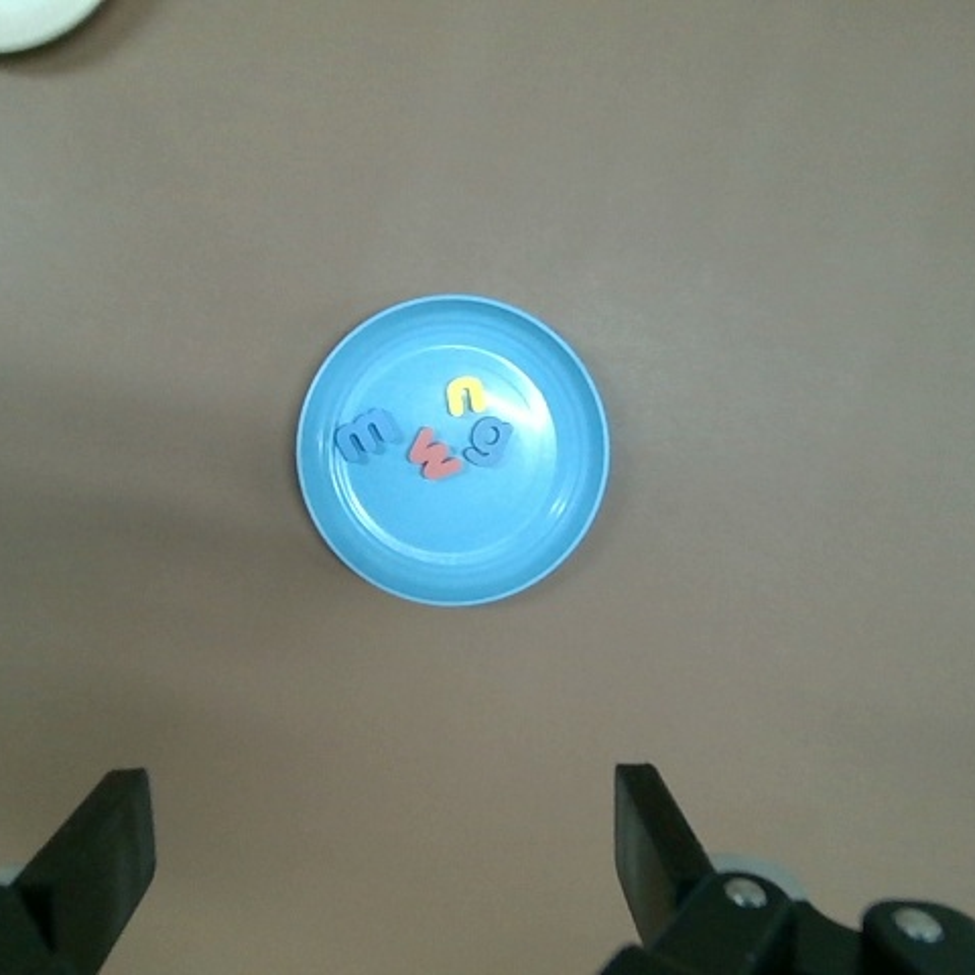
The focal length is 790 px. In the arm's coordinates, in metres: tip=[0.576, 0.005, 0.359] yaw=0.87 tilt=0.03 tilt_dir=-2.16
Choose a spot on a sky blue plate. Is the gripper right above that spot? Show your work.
Sky blue plate: pixel (458, 492)
Where the gripper would land: (434, 516)
Offset right in the image ≈ 0.016 m
Offset up in the image ≈ 0.016 m
Image right, in the arm's axes = (cos(yaw), sin(yaw)) = (cos(0.87), sin(0.87)) = (0.645, 0.764)
Image up, in the arm's axes = (-sin(yaw), cos(yaw)) = (-0.764, 0.645)
Move = offset right × image right + offset up × image up = 0.016 × (0.645, 0.764) + 0.016 × (-0.764, 0.645) = (-0.002, 0.023) m
Target = tip + move = (0.576, 0.005) + (-0.002, 0.023) = (0.574, 0.028) m
Distance to move = √((-0.002)² + 0.023²) = 0.023 m
Lined up (within 0.02 m)? 0.023 ≥ 0.02, so no
